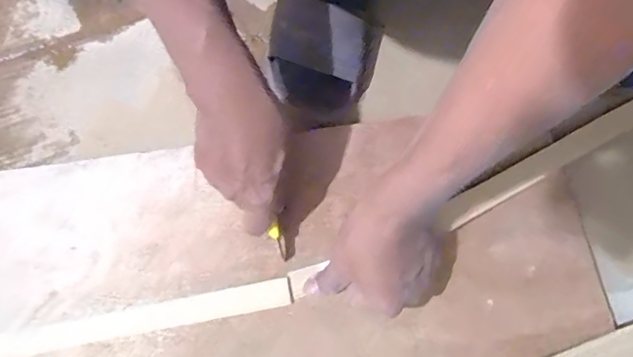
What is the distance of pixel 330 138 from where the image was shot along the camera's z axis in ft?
1.511

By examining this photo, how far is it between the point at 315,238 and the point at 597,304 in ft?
0.828

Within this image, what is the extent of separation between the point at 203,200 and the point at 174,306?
0.325 feet

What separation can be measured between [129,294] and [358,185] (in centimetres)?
23.6

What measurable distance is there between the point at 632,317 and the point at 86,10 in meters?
0.636

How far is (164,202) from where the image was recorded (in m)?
0.441

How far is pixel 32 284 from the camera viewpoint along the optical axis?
423 mm

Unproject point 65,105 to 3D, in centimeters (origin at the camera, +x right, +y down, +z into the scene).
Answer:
(-27.1, -7.9, 48.8)

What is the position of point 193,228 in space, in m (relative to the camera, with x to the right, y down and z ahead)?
(-0.117, 0.048, 0.435)

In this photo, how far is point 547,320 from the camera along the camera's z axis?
1.321 ft

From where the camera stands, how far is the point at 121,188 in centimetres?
44.4

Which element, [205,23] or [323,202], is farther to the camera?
[323,202]

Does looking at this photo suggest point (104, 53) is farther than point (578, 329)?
Yes

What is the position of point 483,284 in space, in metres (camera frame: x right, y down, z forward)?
(0.148, 0.093, 0.414)

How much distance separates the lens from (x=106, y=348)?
406 millimetres

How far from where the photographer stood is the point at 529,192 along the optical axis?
436mm

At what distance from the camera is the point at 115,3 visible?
51.7 cm

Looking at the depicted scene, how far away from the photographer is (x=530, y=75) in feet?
0.780

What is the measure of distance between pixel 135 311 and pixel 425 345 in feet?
0.847

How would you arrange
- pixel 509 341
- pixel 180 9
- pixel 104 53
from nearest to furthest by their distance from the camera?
1. pixel 180 9
2. pixel 509 341
3. pixel 104 53

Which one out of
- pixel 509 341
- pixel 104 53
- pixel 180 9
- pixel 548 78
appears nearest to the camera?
pixel 548 78

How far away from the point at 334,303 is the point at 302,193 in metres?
0.107

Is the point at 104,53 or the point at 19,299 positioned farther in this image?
the point at 104,53
